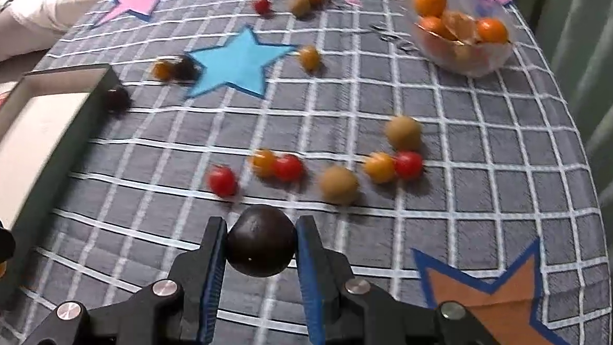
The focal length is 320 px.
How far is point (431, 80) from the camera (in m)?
0.268
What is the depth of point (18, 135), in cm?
35.1
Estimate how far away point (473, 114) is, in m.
0.236
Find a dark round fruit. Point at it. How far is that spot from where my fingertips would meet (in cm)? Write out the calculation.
Where the fingertips would meet: at (261, 235), depth ≈ 12.9 cm
Dark round fruit: at (261, 247), depth ≈ 10.6 cm
Ahead = object depth - fingertip depth = 10.6 - 12.9 = -2.3 cm
Right of the fingertips ≈ 0.0 cm
Down from the fingertips ≈ -0.2 cm
Distance = √(ahead² + right² + down²) = √((-2.3)² + 0.0² + (-0.2)²) = 2.3 cm
